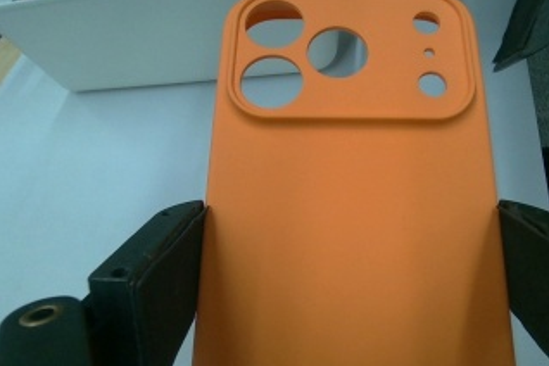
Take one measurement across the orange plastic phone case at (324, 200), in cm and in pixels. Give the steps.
True span ~ 6.8 cm
Edge pixels: (208, 200), (496, 200)
Apparent span = 496 - 208 = 288 px
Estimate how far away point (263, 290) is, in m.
0.082
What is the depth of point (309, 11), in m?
0.100
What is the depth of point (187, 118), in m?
0.308
